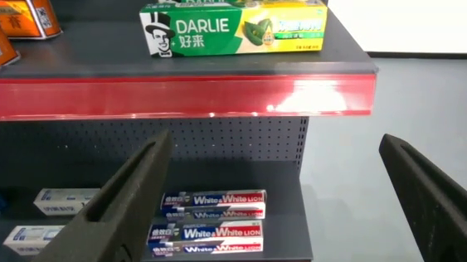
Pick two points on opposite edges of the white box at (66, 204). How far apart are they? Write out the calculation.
Real size: about 6.1 cm
Edges: (66, 189), (66, 215)
Size in pixels = 215 - 189 = 26 px
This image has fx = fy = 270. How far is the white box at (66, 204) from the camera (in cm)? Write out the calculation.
Distance from the camera = focal length * real size / size in pixels = 270 * 6.1 / 26 = 63.3 cm
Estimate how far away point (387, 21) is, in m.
2.010
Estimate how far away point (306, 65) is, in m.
0.265
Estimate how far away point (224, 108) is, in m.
0.271
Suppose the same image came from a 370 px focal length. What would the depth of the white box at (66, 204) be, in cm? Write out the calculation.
Distance from the camera = focal length * real size / size in pixels = 370 * 6.1 / 26 = 86.8 cm
